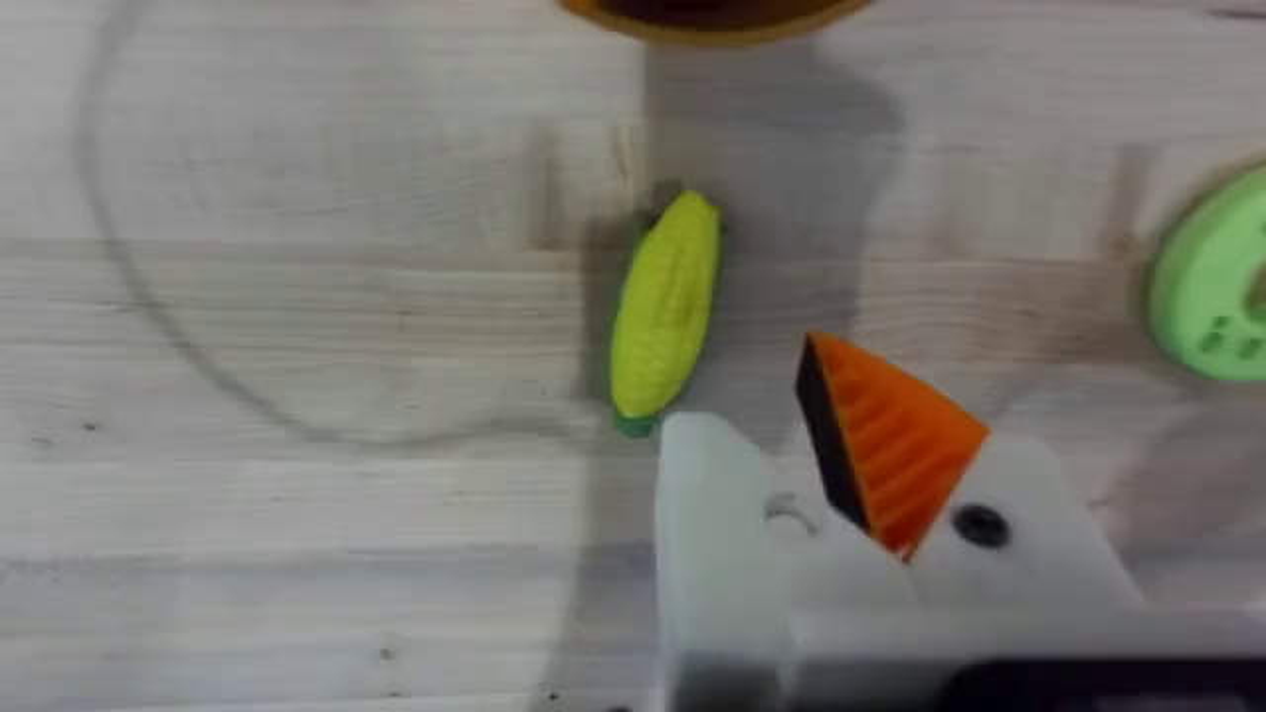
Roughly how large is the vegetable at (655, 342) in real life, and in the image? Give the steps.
True size: about 9.6 cm
Opposite edges: (634, 436), (691, 189)
Size in the image = sqrt((691 - 634)^2 + (436 - 189)^2) = 253 px
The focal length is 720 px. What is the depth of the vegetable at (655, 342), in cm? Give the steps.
Depth = focal length * true size / size in the image = 720 * 9.6 / 253 = 27.3 cm
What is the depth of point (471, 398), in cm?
29.1
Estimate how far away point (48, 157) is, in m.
0.249
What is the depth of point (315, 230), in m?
0.264
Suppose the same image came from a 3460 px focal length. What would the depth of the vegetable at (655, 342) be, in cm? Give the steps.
Depth = focal length * true size / size in the image = 3460 * 9.6 / 253 = 131.3 cm
